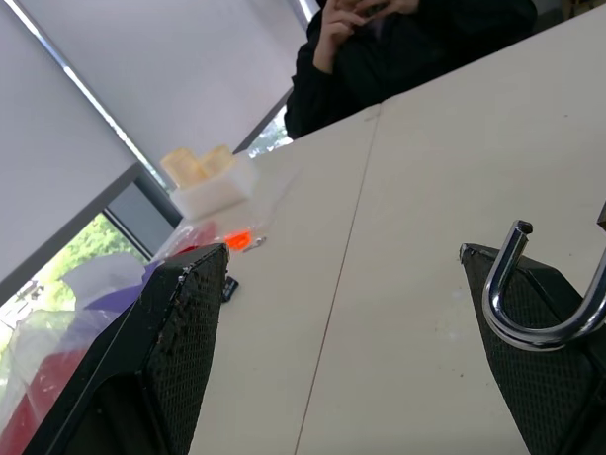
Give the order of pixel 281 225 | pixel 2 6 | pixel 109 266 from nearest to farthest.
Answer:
pixel 109 266 < pixel 281 225 < pixel 2 6

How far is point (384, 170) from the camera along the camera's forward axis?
46.3 centimetres

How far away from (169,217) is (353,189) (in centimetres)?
59.3

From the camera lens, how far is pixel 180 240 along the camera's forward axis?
1.926 ft

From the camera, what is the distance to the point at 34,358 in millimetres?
339

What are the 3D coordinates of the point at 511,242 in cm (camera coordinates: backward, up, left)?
(-7.6, -0.3, -4.1)

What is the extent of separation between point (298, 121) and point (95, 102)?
0.445m

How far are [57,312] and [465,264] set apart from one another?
38.2cm

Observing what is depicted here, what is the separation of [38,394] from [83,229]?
50.2cm

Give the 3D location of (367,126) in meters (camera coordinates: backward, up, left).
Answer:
(-0.614, 0.160, -0.102)

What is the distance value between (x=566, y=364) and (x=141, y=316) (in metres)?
0.069

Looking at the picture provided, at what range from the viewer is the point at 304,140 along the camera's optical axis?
0.716 metres

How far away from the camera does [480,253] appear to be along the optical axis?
3.61 inches

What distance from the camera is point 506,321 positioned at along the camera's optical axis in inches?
2.69

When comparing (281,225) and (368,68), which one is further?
(368,68)

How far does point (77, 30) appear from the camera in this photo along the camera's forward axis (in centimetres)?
84.1

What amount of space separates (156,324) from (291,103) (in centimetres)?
93.8

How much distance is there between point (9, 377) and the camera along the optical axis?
0.338 metres

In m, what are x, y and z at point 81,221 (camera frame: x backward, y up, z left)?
(-0.756, 0.013, 0.429)

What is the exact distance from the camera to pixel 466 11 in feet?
2.531

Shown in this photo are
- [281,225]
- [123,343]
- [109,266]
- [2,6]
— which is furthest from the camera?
[2,6]

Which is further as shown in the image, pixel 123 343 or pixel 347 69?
pixel 347 69

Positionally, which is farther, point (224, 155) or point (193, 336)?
point (224, 155)
